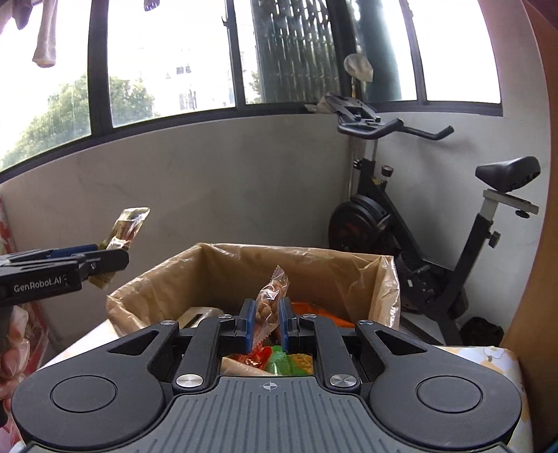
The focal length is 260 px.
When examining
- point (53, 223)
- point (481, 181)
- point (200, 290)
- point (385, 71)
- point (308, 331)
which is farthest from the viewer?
point (385, 71)

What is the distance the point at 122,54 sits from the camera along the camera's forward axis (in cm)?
92.6

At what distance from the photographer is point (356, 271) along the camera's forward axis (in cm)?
31.0

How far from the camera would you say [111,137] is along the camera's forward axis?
3.347ft

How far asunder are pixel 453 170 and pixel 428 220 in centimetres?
29.0

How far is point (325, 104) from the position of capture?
132.1 cm

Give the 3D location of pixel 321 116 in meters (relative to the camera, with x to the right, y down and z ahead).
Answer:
(0.295, -0.702, 1.297)

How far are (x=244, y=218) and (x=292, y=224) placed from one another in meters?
0.28

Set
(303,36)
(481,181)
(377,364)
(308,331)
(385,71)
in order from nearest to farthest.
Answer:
1. (377,364)
2. (308,331)
3. (481,181)
4. (385,71)
5. (303,36)

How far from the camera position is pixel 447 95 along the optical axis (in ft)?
2.93

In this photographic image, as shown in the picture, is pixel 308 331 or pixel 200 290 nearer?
pixel 308 331

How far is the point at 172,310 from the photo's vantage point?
1.150 ft

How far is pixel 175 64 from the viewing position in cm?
106.3

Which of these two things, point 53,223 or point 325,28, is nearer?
point 53,223

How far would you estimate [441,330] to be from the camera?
85.1 centimetres

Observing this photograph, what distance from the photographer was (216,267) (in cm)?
40.3

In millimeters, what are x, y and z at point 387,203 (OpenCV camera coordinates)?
(506, -171, 1013)

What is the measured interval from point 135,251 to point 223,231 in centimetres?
44.7

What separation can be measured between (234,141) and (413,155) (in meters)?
0.87

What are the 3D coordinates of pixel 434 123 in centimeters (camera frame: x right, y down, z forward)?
(74.6, -54.3, 90.4)

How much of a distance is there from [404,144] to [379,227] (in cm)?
47.4

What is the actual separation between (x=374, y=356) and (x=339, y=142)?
1506 millimetres

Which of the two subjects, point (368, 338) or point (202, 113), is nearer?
point (368, 338)
